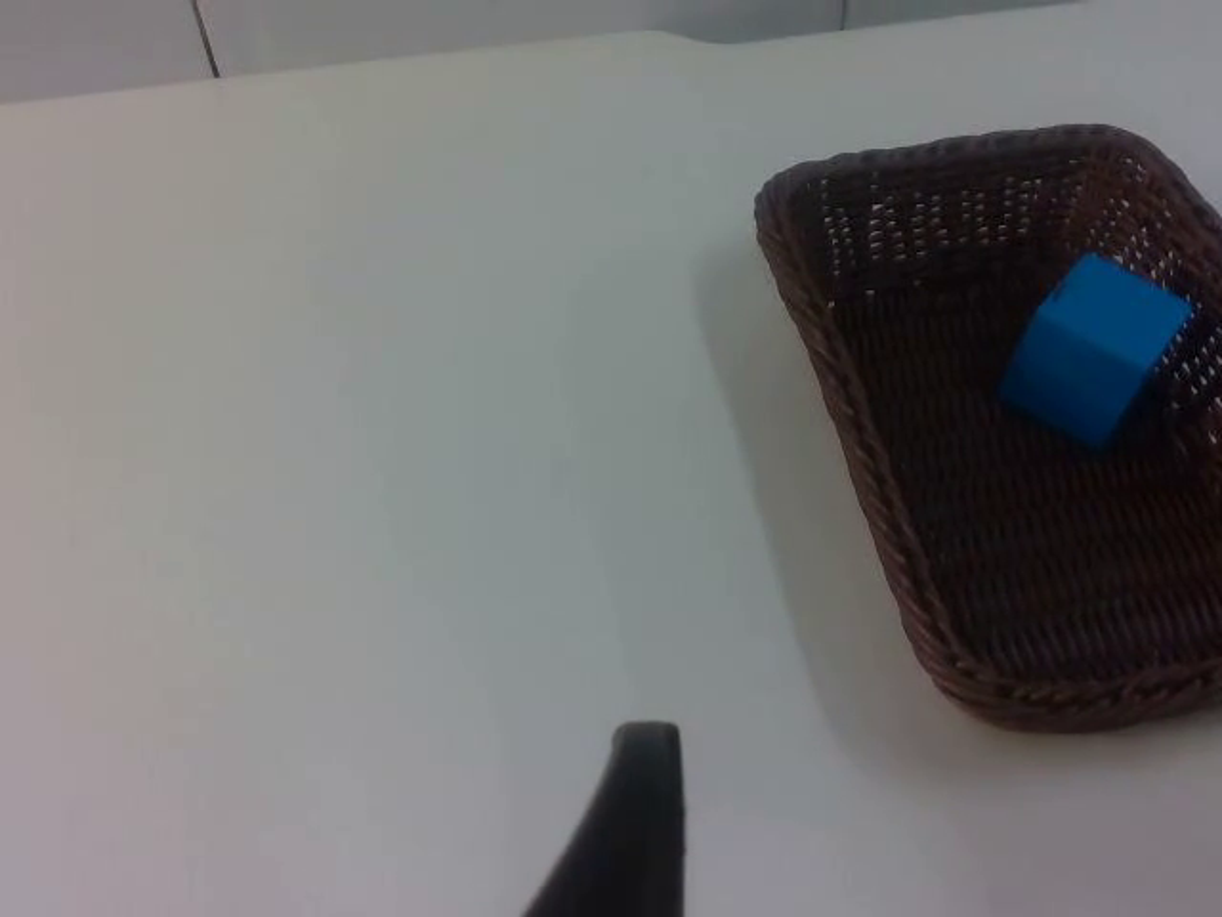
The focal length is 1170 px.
The blue cube has a width of 2.0 in.
Measured in 3D, the distance from the basket at (841, 383) to the blue cube at (1093, 348) is 4.1 in.
